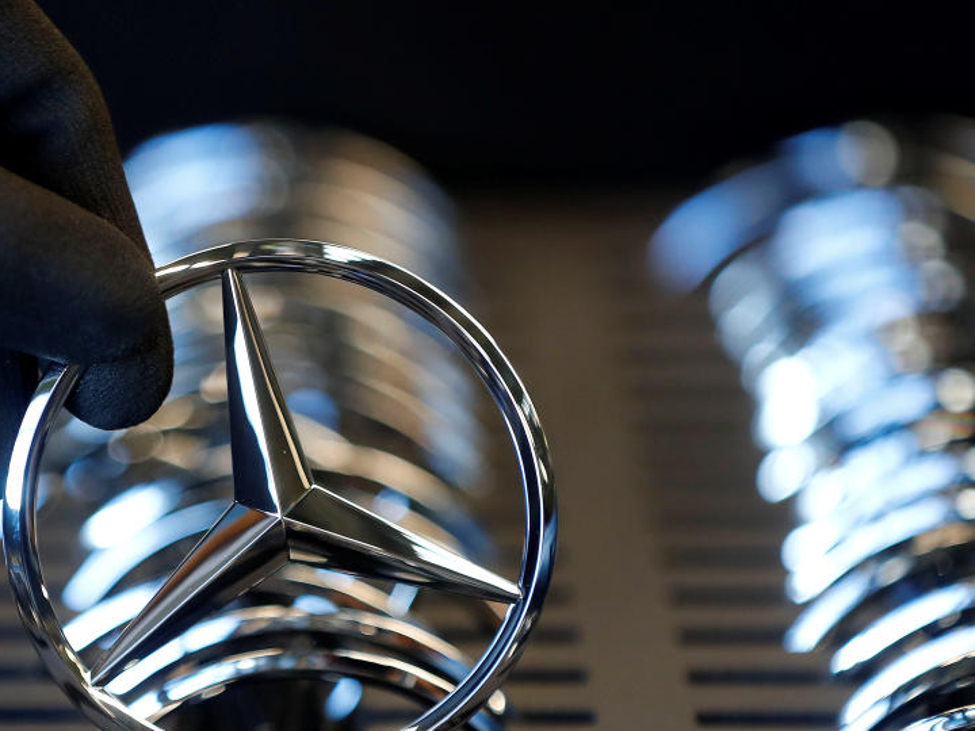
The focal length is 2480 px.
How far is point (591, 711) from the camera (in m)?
0.418
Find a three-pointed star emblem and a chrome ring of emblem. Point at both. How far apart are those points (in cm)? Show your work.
Three-pointed star emblem: at (280, 517), depth ≈ 36.2 cm
Chrome ring of emblem: at (275, 506), depth ≈ 36.3 cm
Difference across the image ≈ 0.2 cm
Depth difference = 36.3 - 36.2 = 0.1 cm
Distance = √(difference across the image² + depth difference²) = √(0.2² + 0.1²) = 0.2 cm
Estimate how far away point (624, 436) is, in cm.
52.2
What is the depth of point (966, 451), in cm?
48.1
